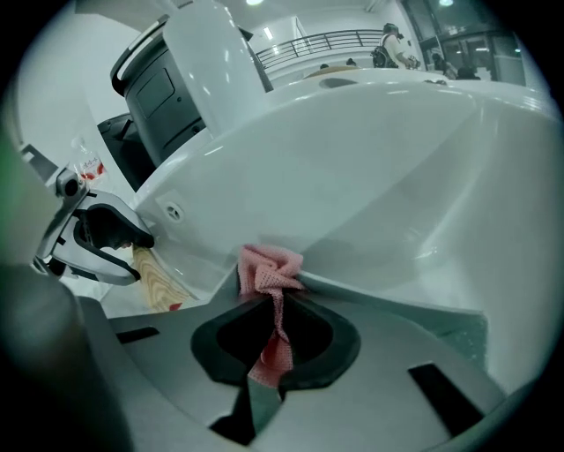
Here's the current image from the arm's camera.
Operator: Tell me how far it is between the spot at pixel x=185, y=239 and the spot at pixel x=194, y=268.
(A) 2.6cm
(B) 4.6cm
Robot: B
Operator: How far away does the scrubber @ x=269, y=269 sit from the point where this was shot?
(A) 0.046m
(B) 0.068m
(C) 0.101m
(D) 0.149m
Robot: C
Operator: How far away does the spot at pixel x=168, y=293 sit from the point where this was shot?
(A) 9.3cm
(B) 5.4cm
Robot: A
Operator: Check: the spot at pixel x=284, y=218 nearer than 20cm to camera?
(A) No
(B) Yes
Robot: B
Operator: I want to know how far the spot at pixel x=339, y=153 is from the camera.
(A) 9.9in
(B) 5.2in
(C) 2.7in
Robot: C
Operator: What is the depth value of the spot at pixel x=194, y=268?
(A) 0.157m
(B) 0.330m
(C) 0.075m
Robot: A
